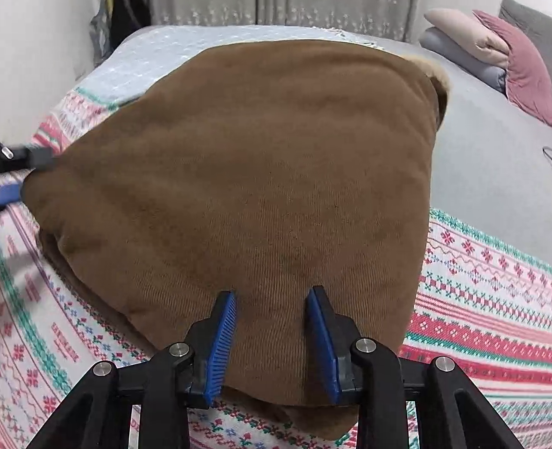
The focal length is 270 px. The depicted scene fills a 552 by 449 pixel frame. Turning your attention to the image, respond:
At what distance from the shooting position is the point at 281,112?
0.172 metres

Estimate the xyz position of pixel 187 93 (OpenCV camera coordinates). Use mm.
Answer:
(-69, -103, 182)

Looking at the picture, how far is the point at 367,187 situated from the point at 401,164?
37 mm

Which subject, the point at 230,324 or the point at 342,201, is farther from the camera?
the point at 342,201

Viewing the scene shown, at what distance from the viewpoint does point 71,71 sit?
1087 millimetres

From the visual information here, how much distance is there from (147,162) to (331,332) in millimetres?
147

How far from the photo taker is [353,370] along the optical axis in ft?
0.220

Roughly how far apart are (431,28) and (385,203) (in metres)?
1.680

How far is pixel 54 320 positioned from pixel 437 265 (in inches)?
13.41

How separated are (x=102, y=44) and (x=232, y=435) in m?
2.192

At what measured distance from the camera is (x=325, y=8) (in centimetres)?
153.0

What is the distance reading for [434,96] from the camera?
0.676 feet

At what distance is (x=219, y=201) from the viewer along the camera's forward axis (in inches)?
5.53

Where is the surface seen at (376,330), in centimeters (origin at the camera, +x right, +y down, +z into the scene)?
(4.5, 4.7, 10.6)

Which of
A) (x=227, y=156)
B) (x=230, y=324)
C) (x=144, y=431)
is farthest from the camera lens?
(x=227, y=156)

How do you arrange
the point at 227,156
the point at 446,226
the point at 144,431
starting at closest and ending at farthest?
the point at 144,431 → the point at 227,156 → the point at 446,226

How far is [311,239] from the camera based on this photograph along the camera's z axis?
12.7cm

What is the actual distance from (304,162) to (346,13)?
225.0 centimetres

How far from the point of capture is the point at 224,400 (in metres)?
0.124

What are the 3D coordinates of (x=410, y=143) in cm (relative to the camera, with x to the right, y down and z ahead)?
(9.7, -5.9, 16.8)

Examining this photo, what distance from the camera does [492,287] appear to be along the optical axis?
19.7 centimetres

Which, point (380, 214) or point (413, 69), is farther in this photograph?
point (413, 69)

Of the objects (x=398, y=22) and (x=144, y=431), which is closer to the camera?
(x=144, y=431)
